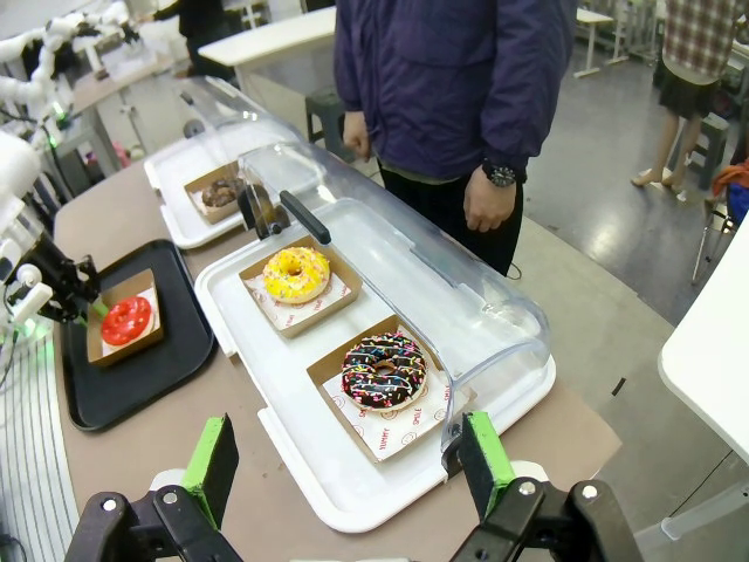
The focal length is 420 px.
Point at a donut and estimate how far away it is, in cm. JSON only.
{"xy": [378, 391], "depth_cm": 43.5}
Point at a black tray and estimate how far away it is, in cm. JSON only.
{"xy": [105, 395], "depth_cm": 51.3}
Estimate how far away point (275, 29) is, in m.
1.688
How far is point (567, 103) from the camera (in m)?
2.756
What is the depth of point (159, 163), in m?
0.951
